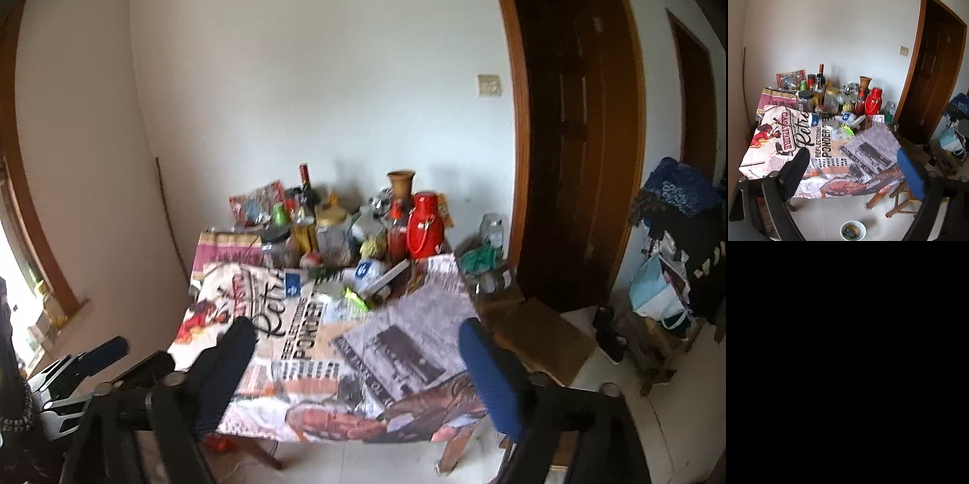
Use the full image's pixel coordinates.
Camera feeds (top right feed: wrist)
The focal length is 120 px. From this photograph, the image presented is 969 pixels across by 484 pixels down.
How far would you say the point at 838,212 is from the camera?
85.6cm

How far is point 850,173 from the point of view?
0.448 m

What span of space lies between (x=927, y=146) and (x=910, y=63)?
1.254 m

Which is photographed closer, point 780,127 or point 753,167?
point 753,167

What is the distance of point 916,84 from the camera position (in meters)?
1.744

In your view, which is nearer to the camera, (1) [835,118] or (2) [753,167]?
(2) [753,167]

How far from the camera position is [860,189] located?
494mm

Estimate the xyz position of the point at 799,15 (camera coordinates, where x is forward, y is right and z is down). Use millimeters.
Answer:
(612, -377, -768)

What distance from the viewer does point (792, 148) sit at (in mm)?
503

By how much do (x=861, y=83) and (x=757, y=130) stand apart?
0.700 meters

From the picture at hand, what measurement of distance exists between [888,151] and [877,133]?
14.3cm

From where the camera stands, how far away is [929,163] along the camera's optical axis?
134.1cm

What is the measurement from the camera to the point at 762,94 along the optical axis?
0.636 metres

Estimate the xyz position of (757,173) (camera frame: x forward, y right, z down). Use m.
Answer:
(0.358, -0.360, 0.213)

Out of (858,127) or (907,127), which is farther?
(907,127)

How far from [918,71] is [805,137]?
1920mm

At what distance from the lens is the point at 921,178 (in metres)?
0.068
